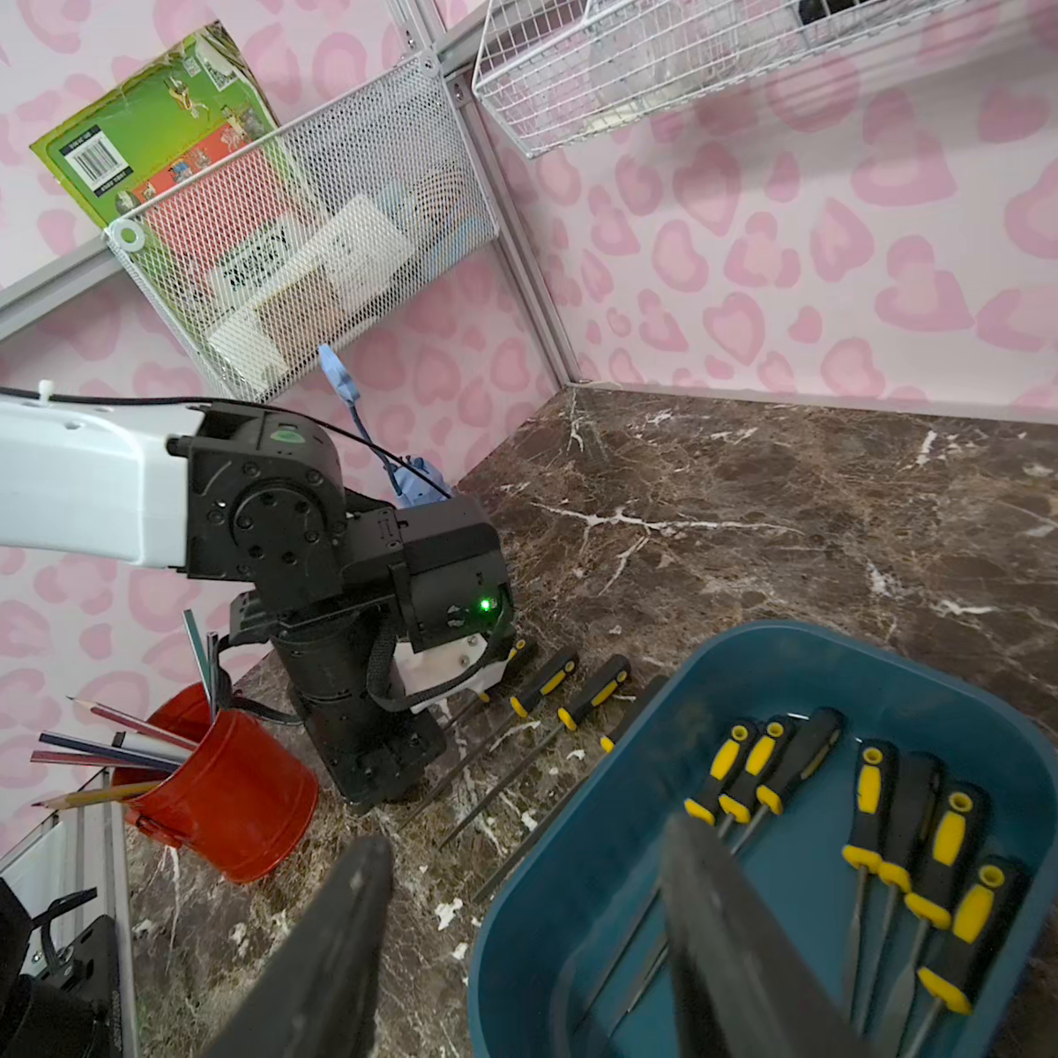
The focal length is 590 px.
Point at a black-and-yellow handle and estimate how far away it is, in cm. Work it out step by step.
Pixel: (953, 975)
Endpoints: (940, 1001), (1006, 857)
Apparent span = √((1006 - 940)² + (1001 - 857)²) = 158 px
Physical span ≈ 6.2 cm
Distance = focal length · physical span / apparent span = 590 · 6.2 / 158 = 23.2 cm
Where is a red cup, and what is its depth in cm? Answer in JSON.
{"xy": [236, 806], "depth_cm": 42.6}
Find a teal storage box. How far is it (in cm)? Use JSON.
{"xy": [777, 666], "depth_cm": 33.8}
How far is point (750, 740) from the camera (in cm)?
33.9
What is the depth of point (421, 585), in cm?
30.1
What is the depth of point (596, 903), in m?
0.317
